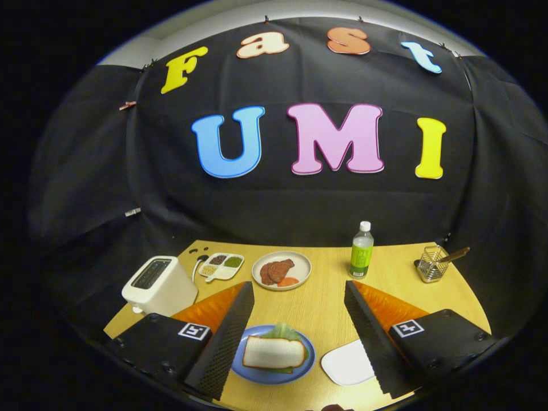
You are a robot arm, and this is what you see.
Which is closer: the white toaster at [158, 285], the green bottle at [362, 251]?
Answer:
the white toaster
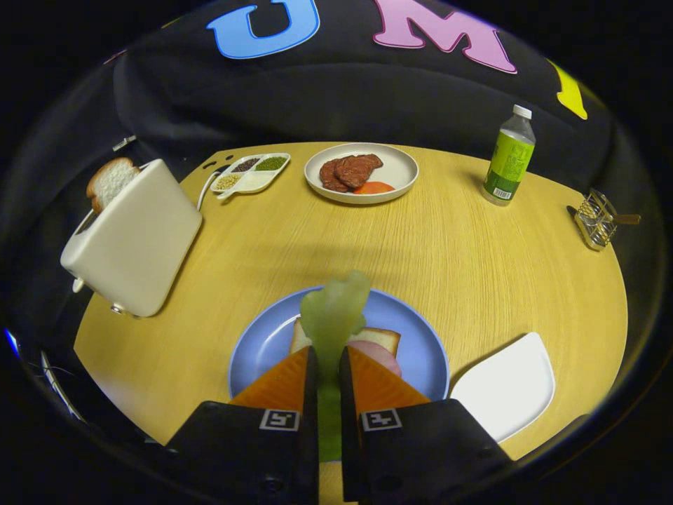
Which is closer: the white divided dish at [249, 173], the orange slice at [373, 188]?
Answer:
the orange slice
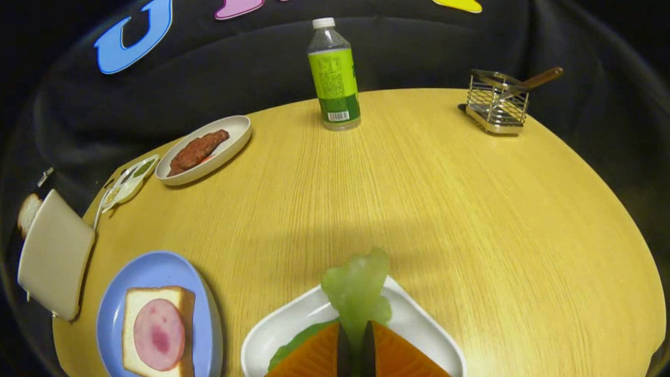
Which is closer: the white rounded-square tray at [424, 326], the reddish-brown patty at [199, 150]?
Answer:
the white rounded-square tray
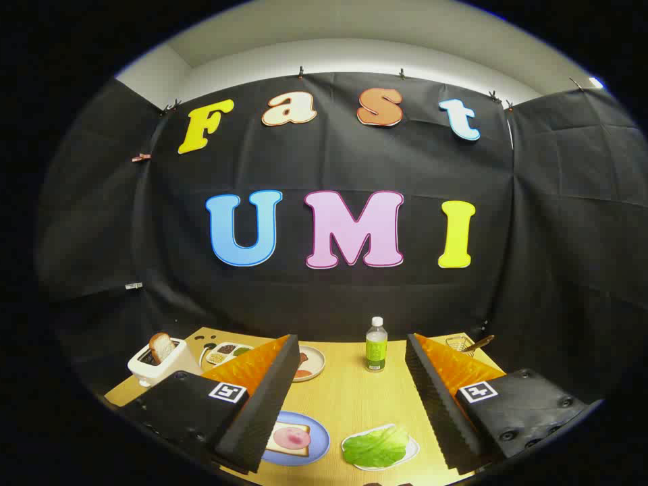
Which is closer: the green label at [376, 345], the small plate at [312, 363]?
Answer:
the green label
